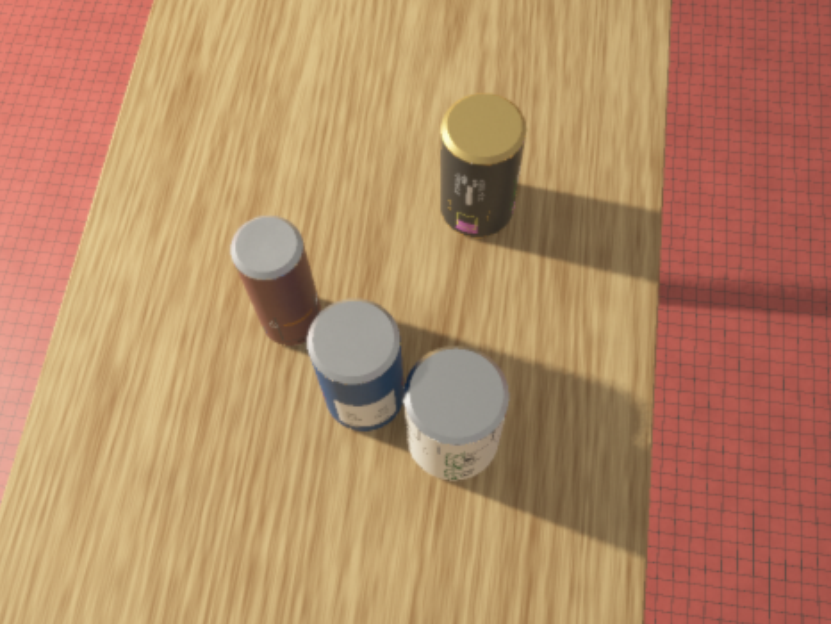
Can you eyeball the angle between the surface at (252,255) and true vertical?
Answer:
90°
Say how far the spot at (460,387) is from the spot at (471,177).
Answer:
0.180 m
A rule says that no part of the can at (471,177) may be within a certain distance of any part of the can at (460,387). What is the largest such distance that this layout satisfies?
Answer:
0.146 m
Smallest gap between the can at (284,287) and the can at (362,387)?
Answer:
0.035 m
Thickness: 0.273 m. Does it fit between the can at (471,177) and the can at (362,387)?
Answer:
no
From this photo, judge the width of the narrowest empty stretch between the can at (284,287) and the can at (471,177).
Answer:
0.135 m
